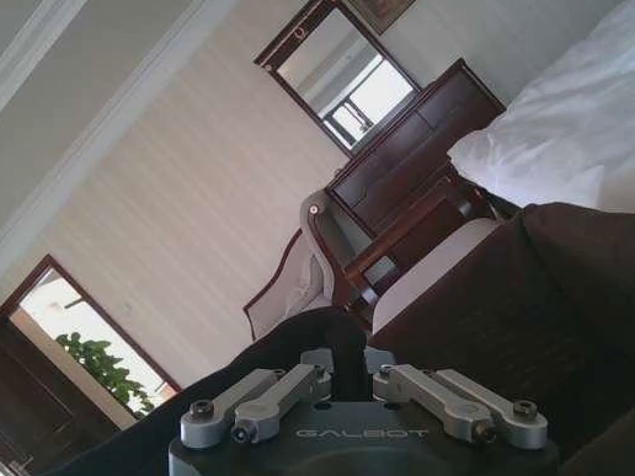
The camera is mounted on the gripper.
Depth to point (69, 31), please. Answer in a sentence. Answer: The camera is 8.7ft from point (69, 31).
Depth to point (172, 21), please. Answer in a sentence. Answer: The camera is 11.0ft from point (172, 21).
Depth to point (623, 158), please. Answer in a sentence. Answer: The camera is 1.4ft from point (623, 158).
Depth to point (465, 292), please. Answer in a sentence. Answer: The camera is 1.5ft from point (465, 292).
Depth to point (39, 192), please. Answer in a sentence. Answer: The camera is 12.2ft from point (39, 192).
